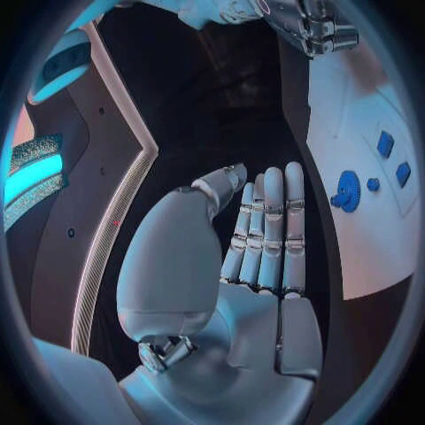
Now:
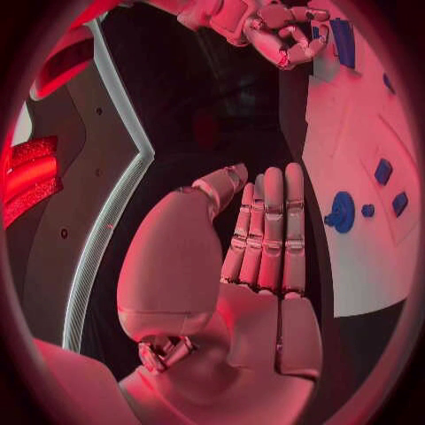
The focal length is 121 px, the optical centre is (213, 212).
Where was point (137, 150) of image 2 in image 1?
[141, 148]
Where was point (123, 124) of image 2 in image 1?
[126, 123]
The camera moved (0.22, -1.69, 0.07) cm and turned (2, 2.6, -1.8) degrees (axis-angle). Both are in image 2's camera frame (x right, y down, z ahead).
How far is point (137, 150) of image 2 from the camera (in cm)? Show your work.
Match in image 1: (141, 148)
Lens distortion: too large to triangulate
Depth ≈ 140.9 cm
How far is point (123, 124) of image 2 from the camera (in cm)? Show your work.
Match in image 1: (126, 123)
Lens distortion: too large to triangulate
Depth ≈ 122.3 cm
